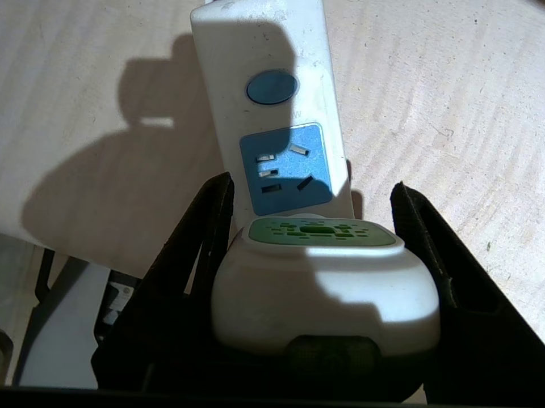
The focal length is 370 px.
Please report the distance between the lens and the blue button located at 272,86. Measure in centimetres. 13.7
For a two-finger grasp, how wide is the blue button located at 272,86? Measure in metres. 0.012
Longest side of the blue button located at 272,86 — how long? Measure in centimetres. 1.9
